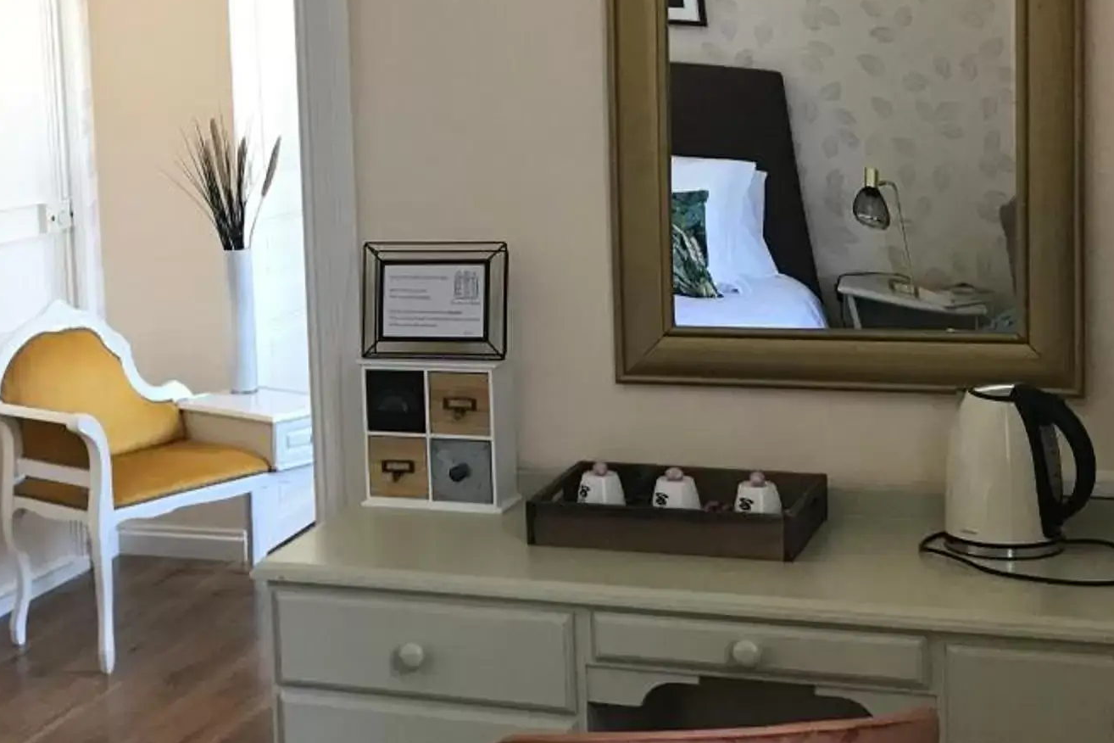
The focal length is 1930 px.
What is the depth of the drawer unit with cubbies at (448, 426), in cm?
310.5
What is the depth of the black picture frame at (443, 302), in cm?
315.8
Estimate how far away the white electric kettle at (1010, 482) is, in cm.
266.8
